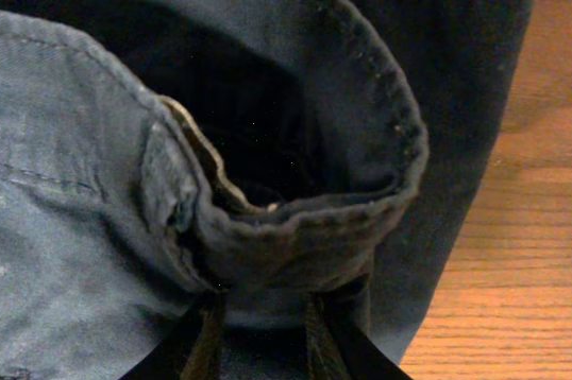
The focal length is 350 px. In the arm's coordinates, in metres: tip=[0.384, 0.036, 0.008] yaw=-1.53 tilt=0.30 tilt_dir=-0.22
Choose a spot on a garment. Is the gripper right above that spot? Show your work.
Garment: pixel (88, 227)
Going straight down, the gripper lands at: (258, 298)
Offset right in the image ~ -0.054 m
Offset up in the image ~ 0.020 m
Image right, in the arm's axes = (cos(yaw), sin(yaw)) = (cos(-1.53), sin(-1.53)) = (0.041, -0.999)
Image up, in the arm's axes = (-sin(yaw), cos(yaw)) = (0.999, 0.041)
Move = offset right * image right + offset up * image up = -0.054 * (0.041, -0.999) + 0.020 * (0.999, 0.041) = (0.018, 0.055) m
New position = tip + move = (0.384, 0.036) + (0.018, 0.055) = (0.402, 0.091) m
Length of the move = sqrt(0.018**2 + 0.055**2) = 0.058 m
Lined up (within 0.02 m)? 0.058 >= 0.02, so no
